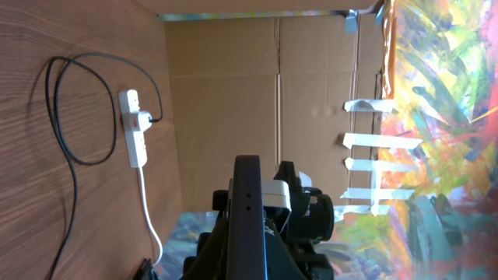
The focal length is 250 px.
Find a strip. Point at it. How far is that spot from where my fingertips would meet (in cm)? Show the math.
Where the fingertips would meet: pixel (247, 229), depth ≈ 9.5 cm
Strip: pixel (370, 140), depth ≈ 105.3 cm
Forward = object depth − fingertip depth = 105.3 − 9.5 = 95.8 cm
Right of the fingertips ≈ 50.7 cm
Down from the fingertips ≈ -3.4 cm
Distance = √(forward² + right² + down²) = √(95.8² + 50.7² + (-3.4)²) = 108.4 cm
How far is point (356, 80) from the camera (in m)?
0.997
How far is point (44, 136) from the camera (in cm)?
40.4
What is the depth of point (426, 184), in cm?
110.2
